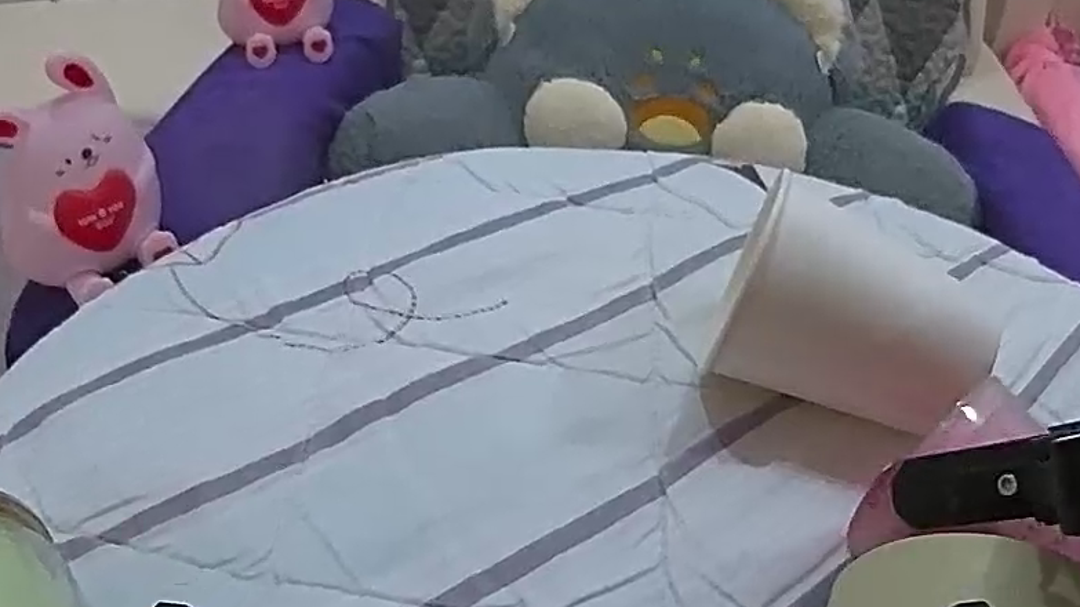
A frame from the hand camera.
### Compute the depth of the grey plush in camera coordinates. Report lengths in inches.
The grey plush appears at a camera distance of 29.9 inches.

### Measure the width of the white paper cup near (833, 313) from the image. Report lengths in inches.
Edge to edge, the white paper cup near (833, 313) spans 2.2 inches.

